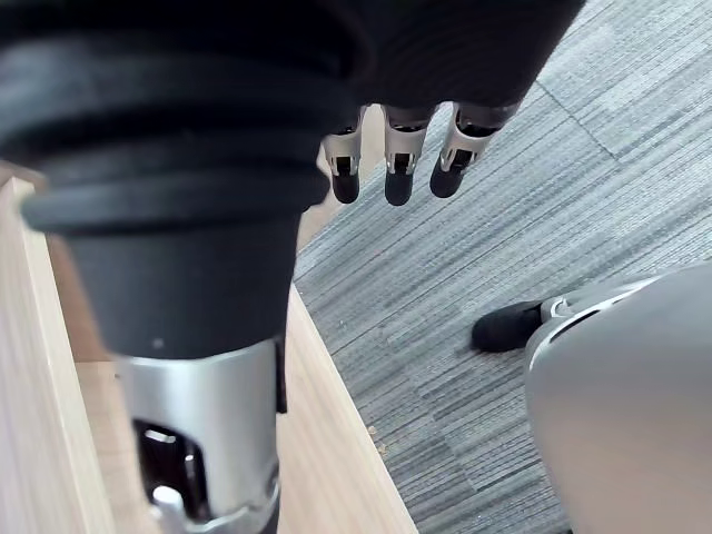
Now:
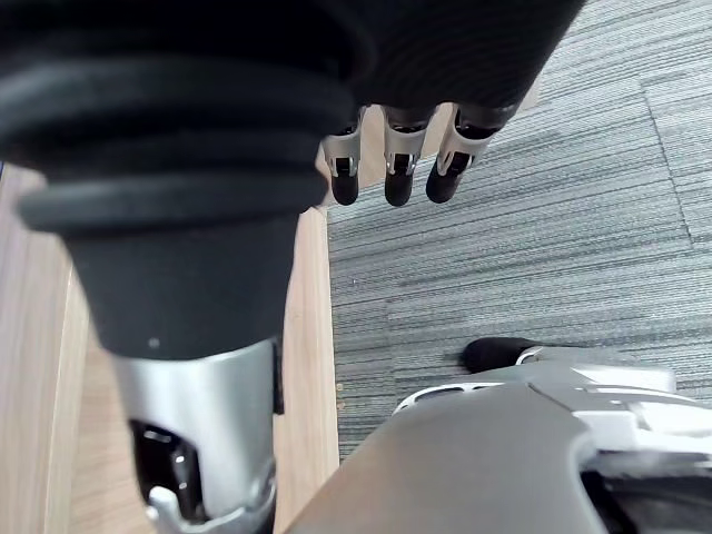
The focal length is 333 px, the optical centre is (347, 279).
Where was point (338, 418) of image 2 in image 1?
[385, 462]
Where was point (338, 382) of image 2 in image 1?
[369, 425]
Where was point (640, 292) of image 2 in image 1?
[596, 219]
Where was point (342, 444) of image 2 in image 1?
[400, 487]
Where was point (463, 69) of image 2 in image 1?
on the gripper
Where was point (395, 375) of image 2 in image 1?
[420, 393]
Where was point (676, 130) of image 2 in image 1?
[555, 76]
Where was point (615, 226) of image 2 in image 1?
[546, 174]
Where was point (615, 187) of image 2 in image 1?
[529, 142]
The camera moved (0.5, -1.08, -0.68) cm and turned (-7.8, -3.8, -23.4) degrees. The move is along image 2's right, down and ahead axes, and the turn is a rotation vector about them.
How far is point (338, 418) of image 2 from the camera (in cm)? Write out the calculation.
Match in image 1: (385, 462)
Lens distortion: small
Corrected for the turn = (385, 462) rotated by (7.8, 3.8, 23.4) degrees = (341, 412)
Shift in y = 412 − 418 = -6 px, too small to triangulate
Depth by eye ≈ 65.1 cm
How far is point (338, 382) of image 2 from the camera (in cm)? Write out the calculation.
Match in image 1: (369, 425)
Lens distortion: small
Corrected for the turn = (369, 425) rotated by (7.8, 3.8, 23.4) degrees = (341, 376)
Shift in y = 376 − 382 = -6 px, too small to triangulate
Depth by eye ≈ 66.9 cm
